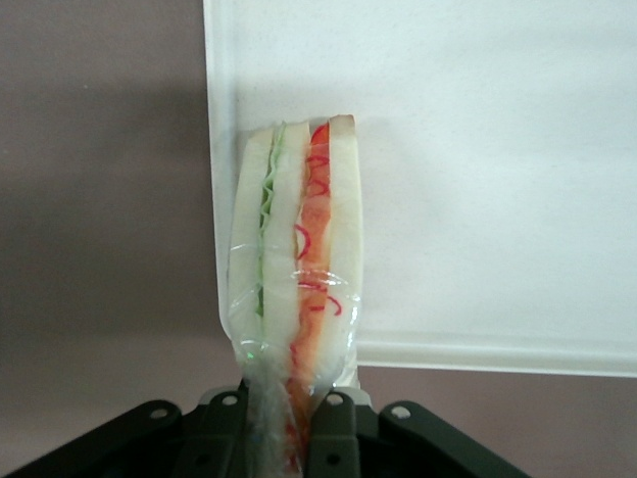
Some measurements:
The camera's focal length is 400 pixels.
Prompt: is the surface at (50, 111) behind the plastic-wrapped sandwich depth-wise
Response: Yes.

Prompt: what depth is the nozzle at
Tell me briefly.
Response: I can't see the nozzle here.

